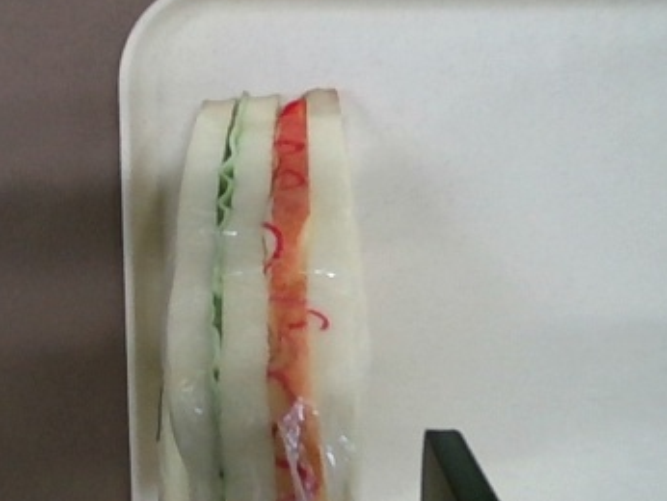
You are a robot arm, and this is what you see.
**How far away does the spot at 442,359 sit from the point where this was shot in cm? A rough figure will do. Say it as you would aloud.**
Twenty-seven centimetres

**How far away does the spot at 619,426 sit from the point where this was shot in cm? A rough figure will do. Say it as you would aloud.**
Twenty-eight centimetres

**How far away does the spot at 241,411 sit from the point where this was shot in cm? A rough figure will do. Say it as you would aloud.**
Eighteen centimetres

